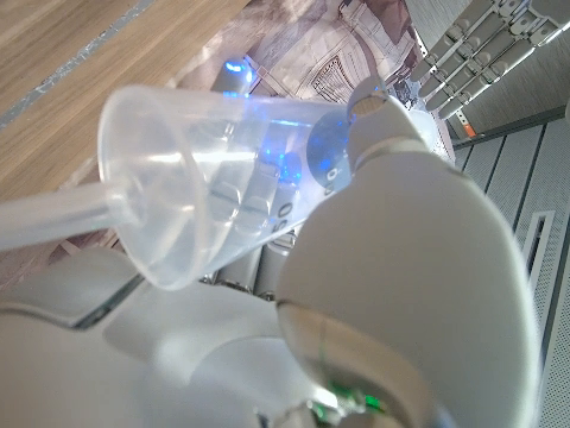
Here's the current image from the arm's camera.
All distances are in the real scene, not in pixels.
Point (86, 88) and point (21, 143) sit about 10 cm from each other.
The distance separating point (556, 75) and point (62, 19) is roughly 229 cm.
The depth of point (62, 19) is 22 cm.
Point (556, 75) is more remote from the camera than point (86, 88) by 135 cm.
